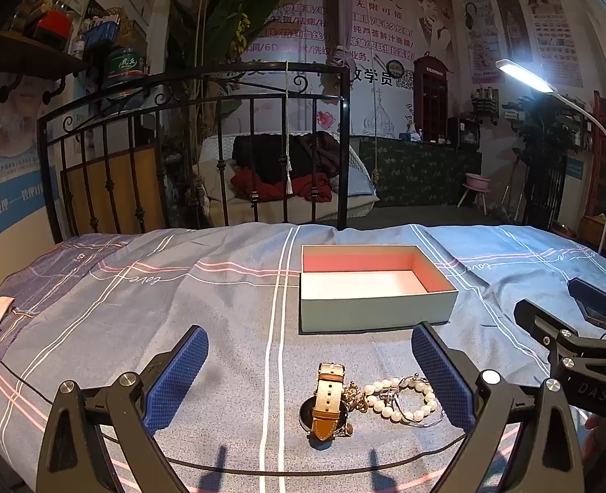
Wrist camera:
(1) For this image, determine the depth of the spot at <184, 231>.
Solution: Approximately 574 millimeters
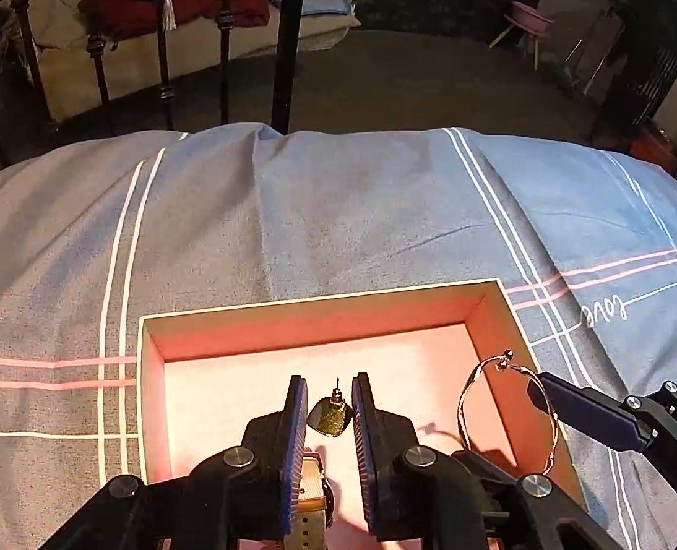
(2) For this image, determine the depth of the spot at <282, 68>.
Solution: Approximately 658 millimeters
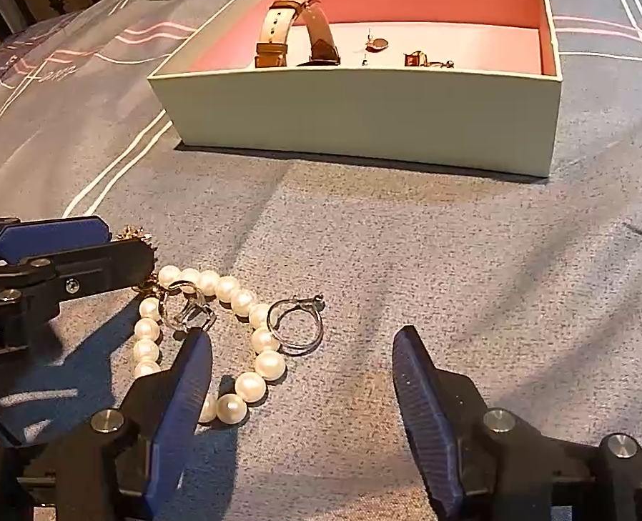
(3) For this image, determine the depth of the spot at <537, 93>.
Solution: Approximately 137 millimeters
